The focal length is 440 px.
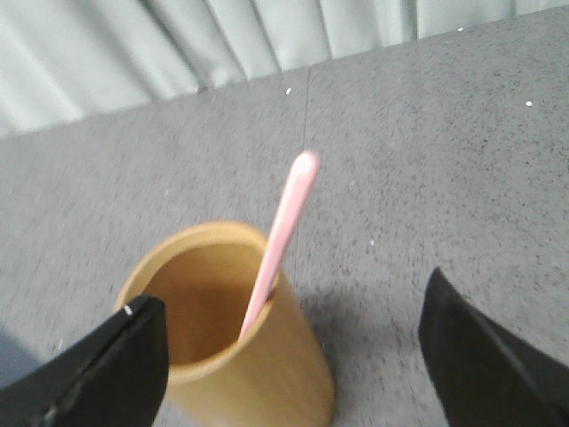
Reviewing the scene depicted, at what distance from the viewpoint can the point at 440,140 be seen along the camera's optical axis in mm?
422

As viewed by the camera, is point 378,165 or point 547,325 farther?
point 378,165

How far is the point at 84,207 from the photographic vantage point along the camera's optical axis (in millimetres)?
520

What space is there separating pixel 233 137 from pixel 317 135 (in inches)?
4.26

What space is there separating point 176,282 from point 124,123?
17.77 inches

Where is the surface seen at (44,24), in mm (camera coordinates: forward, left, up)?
(565, 303, 229)

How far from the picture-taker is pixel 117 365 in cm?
8.7

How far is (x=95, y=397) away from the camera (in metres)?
0.078

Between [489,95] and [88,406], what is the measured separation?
0.465 m

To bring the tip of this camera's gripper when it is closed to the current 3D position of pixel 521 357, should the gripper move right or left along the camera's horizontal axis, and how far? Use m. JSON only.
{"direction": "right", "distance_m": 0.039}

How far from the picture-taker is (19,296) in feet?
1.457

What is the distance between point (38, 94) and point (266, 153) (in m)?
0.393

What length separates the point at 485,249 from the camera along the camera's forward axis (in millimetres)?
327

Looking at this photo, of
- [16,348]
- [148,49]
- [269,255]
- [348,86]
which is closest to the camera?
[269,255]

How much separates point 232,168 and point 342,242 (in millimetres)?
175

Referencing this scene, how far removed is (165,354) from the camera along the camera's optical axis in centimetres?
11.5

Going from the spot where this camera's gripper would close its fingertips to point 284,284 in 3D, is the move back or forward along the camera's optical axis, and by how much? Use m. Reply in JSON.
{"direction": "forward", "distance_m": 0.088}

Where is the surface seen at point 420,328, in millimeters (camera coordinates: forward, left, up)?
(114, -36, -32)

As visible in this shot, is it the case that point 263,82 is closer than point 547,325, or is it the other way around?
point 547,325

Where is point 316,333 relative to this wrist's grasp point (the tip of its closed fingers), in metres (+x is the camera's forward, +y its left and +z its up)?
(0.203, -0.023, -0.063)

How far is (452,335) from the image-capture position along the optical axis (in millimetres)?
94

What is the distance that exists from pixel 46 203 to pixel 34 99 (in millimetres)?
205

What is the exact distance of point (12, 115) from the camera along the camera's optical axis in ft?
2.250

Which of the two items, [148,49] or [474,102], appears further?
[148,49]

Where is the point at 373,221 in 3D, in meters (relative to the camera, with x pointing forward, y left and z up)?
(0.376, -0.079, -0.016)

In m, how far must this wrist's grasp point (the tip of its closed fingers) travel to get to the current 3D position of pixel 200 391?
0.095

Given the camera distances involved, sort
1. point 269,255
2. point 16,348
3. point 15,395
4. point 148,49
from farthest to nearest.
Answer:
point 148,49
point 16,348
point 269,255
point 15,395
